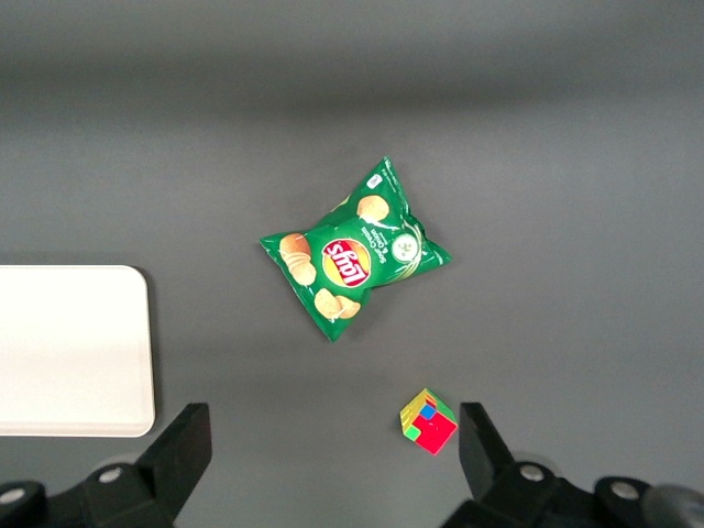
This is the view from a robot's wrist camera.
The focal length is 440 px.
Prompt: What depth does the camera see pixel x=575, y=188 at? In cm, please.
Response: about 54.8 centimeters

Prompt: I want to know how far pixel x=323, y=444 is from the camera. In cm, please.
Response: about 60.3 centimeters

Prompt: Pixel x=305, y=210 to pixel x=411, y=334, how far? In cm, please.
Response: about 21.5 centimeters

Prompt: Can you tell how far pixel x=411, y=334 is from the camera? In cm, please.
Response: about 57.6 centimeters

